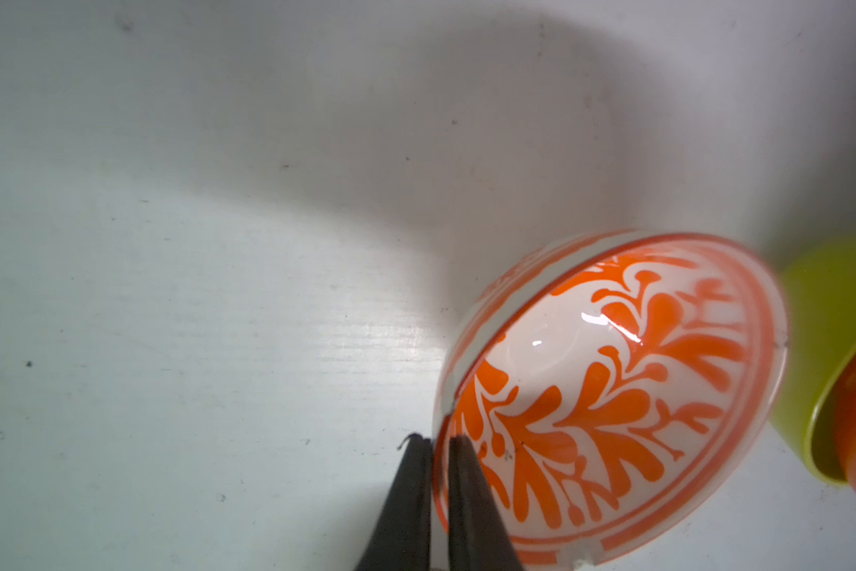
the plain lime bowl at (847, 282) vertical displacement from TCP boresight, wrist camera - 18 millimeters up
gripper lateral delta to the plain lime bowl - 155 millimeters right
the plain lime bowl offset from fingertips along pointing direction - 53 millimeters
